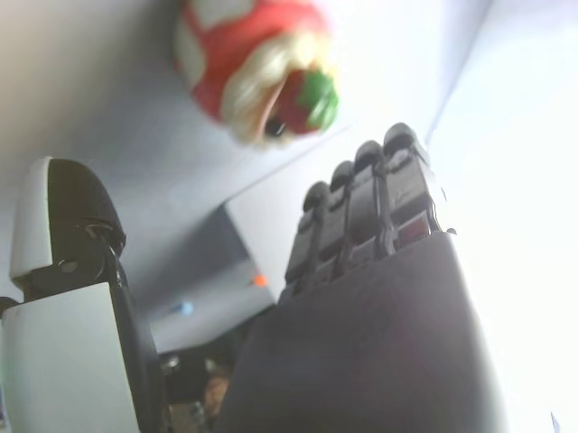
less depth (pixel (281, 213) vs pixel (291, 58)) - Pixel (291, 58)
depth reading for pixel (65, 150) - 14.0 centimeters
range pixel (291, 58) to pixel (92, 60) - 8.0 centimeters
camera-to-pixel (351, 68) distance - 19.9 centimeters
